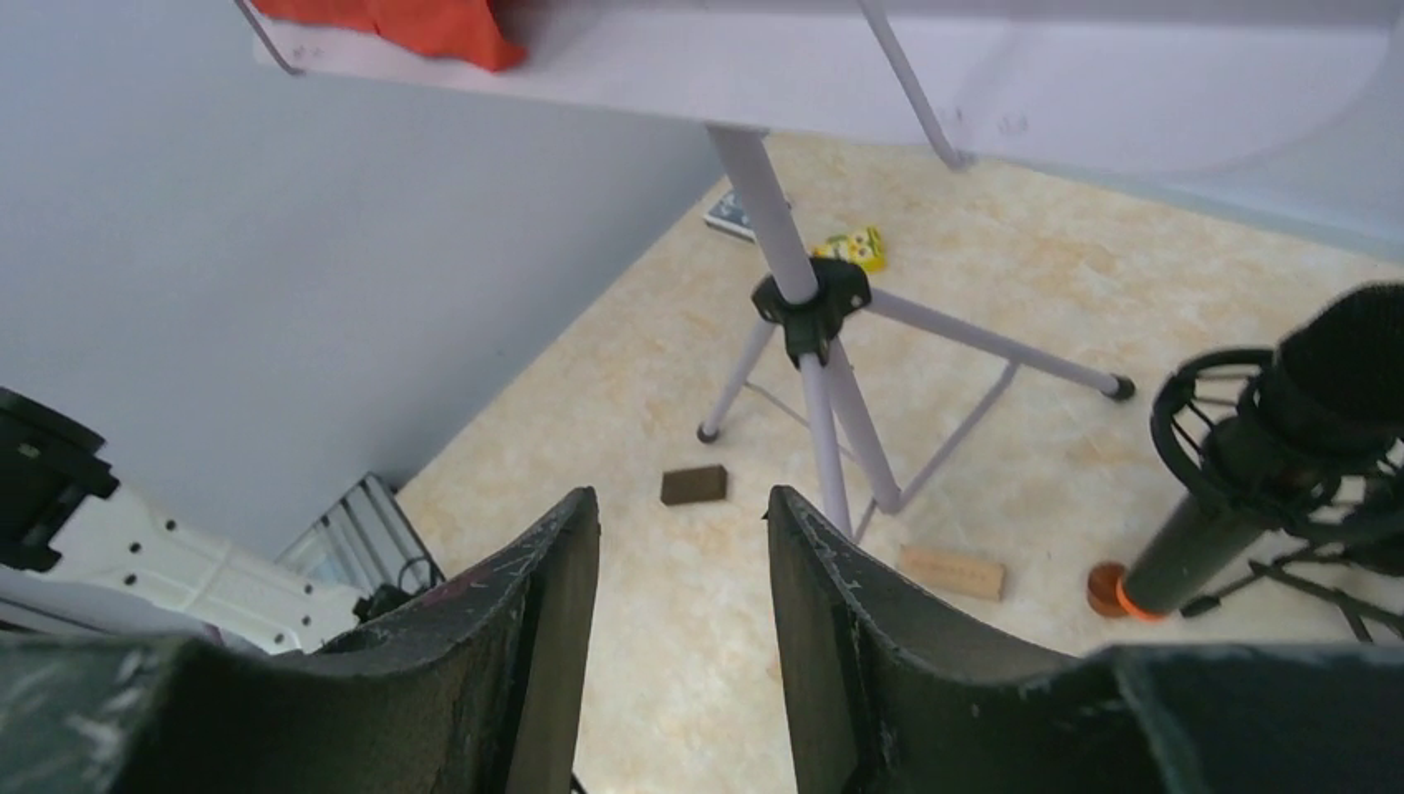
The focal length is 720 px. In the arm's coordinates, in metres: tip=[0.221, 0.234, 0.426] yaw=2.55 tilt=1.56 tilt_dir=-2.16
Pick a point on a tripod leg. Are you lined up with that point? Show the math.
Tripod leg: pixel (894, 306)
Where the gripper would land, going straight down: below the image
Error right in the image: about 0.053 m
Error up in the image: about 0.212 m
Image right, in the arm's axes = (cos(yaw), sin(yaw)) = (cos(2.55), sin(2.55)) = (-0.830, 0.558)
Image up, in the arm's axes = (-sin(yaw), cos(yaw)) = (-0.558, -0.830)
Move = error right * image right + error up * image up = 0.053 * (-0.830, 0.558) + 0.212 * (-0.558, -0.830) = (-0.162, -0.146) m
Target = tip + move = (0.221, 0.234) + (-0.162, -0.146) = (0.059, 0.088) m
Distance to move = sqrt((-0.162)^2 + (-0.146)^2) = 0.218 m
Lined up (within 0.02 m)? 0.218 >= 0.02, so no
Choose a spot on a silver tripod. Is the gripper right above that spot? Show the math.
Silver tripod: pixel (807, 288)
Where the gripper would land, going straight down: below the image
Error right in the image: about 0.014 m
Error up in the image: about 0.191 m
Image right, in the arm's axes = (cos(yaw), sin(yaw)) = (cos(2.55), sin(2.55)) = (-0.830, 0.558)
Image up, in the arm's axes = (-sin(yaw), cos(yaw)) = (-0.558, -0.830)
Move = error right * image right + error up * image up = 0.014 * (-0.830, 0.558) + 0.191 * (-0.558, -0.830) = (-0.118, -0.151) m
Target = tip + move = (0.221, 0.234) + (-0.118, -0.151) = (0.103, 0.083) m
Distance to move = sqrt((-0.118)^2 + (-0.151)^2) = 0.192 m
Lined up (within 0.02 m)? 0.192 >= 0.02, so no
